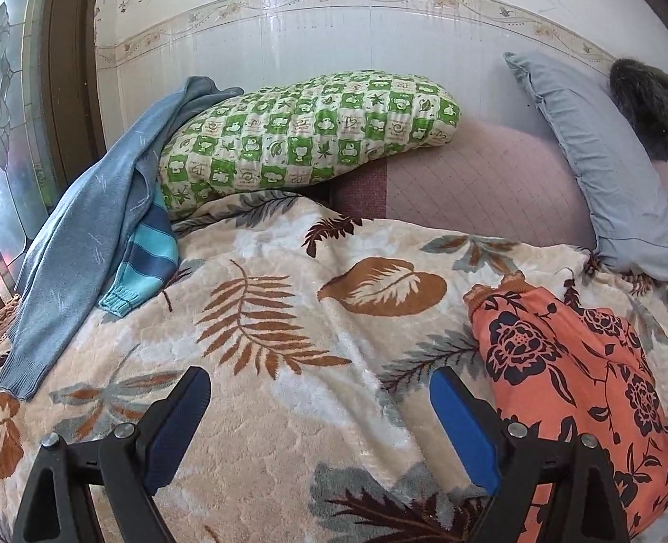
Q: How far into the scene is the point at (470,218), counting from the camera?
A: Approximately 18.7 inches.
Q: Which object, the point at (180,511) or the striped teal sleeve, has more distance to the camera?
A: The striped teal sleeve.
Q: Where in the image can you see a green checked pillow?
A: (310,134)
